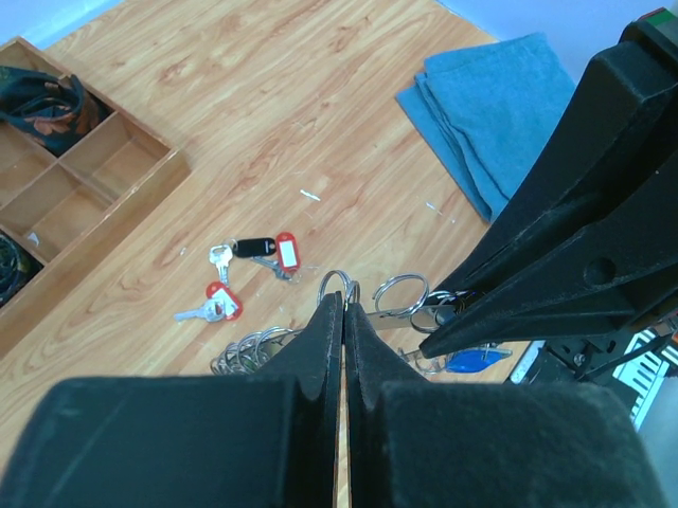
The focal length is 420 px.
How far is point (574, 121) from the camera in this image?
12.0 cm

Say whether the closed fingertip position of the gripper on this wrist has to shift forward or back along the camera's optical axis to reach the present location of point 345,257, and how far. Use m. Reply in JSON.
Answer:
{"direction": "forward", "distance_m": 0.314}

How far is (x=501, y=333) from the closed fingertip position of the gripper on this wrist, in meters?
0.066

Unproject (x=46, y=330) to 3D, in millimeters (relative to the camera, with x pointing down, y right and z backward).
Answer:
(74, -304, -414)

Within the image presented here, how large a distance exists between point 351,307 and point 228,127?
448 millimetres

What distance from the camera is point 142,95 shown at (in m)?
0.526

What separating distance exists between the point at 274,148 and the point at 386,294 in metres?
0.226

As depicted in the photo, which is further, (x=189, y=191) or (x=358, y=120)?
(x=358, y=120)

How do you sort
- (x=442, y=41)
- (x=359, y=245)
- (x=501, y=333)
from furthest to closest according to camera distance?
(x=442, y=41), (x=359, y=245), (x=501, y=333)

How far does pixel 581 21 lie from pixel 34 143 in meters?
0.704

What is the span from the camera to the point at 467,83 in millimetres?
536

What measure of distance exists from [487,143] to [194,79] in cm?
38.6

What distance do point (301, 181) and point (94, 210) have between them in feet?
0.771

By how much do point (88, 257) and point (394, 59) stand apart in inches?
18.06

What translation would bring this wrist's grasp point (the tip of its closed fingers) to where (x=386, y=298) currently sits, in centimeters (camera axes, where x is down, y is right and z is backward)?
(2.6, 4.5, -30.0)

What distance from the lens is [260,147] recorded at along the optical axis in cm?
50.8

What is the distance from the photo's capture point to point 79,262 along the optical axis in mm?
418

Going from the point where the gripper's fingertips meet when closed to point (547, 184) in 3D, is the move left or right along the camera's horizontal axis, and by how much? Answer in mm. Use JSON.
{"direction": "right", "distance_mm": 66}

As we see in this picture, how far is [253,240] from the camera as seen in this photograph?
0.459 metres

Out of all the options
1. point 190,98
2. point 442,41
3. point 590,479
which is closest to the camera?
point 590,479

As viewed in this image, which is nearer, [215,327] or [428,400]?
[428,400]

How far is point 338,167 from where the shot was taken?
0.504m

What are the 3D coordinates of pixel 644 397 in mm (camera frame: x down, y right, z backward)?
(146, 313, -427)

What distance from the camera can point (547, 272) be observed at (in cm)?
13.2

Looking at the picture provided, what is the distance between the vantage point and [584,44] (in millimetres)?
586

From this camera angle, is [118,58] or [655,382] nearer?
[655,382]

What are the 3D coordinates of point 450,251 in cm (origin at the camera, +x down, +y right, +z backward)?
(-0.7, 12.0, -47.4)
